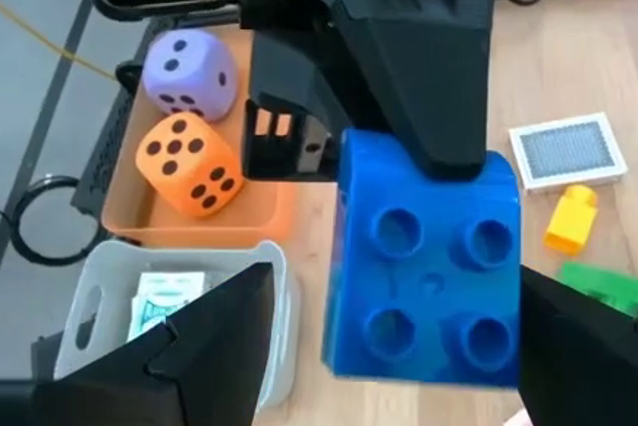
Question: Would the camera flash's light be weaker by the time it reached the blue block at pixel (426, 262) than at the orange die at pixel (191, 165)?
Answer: No

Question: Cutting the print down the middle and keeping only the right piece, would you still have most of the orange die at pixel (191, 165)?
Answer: No

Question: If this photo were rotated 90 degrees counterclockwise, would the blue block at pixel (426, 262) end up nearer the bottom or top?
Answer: Top

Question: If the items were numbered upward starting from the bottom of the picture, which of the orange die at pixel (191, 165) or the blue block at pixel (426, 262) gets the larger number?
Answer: The orange die

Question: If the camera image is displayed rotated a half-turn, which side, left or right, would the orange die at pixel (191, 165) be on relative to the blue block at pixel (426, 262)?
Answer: Right

